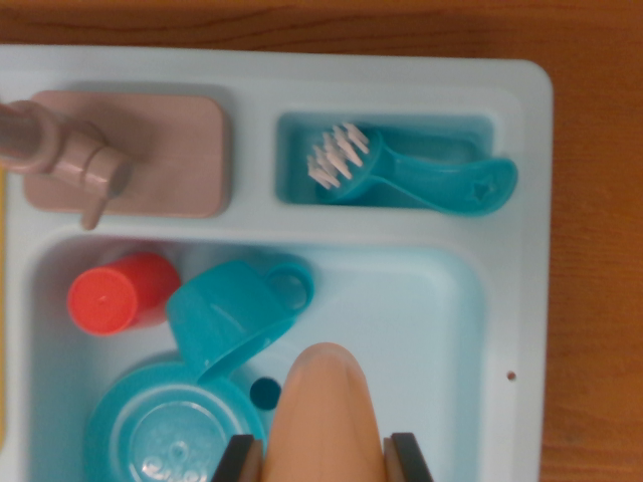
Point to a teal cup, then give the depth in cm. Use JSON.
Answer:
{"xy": [236, 311], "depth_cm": 28.3}

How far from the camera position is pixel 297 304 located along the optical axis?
31.8cm

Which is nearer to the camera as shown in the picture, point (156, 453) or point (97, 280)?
point (97, 280)

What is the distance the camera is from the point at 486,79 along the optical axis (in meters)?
0.256

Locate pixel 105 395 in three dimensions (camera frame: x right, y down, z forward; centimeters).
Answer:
(-11.6, 7.8, 32.8)

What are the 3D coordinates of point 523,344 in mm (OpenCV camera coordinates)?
(83, 41, 259)

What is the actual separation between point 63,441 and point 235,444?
0.679ft

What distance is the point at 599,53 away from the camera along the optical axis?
1.133 feet

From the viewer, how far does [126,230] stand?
0.872ft

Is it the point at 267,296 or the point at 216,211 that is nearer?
the point at 216,211

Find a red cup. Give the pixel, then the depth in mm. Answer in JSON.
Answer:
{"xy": [116, 294], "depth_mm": 276}

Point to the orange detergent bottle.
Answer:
(324, 417)

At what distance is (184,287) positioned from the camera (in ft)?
0.941

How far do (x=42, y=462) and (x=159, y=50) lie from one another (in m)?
0.197

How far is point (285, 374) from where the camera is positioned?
12.98 inches

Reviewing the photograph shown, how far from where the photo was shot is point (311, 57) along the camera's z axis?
0.856ft

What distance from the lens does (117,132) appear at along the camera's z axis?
0.816ft

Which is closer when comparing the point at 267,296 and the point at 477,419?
the point at 477,419

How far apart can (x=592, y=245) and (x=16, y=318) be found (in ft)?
0.980

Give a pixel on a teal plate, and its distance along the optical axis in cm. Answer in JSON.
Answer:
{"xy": [161, 432], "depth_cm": 32.7}

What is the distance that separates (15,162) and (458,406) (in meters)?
0.225
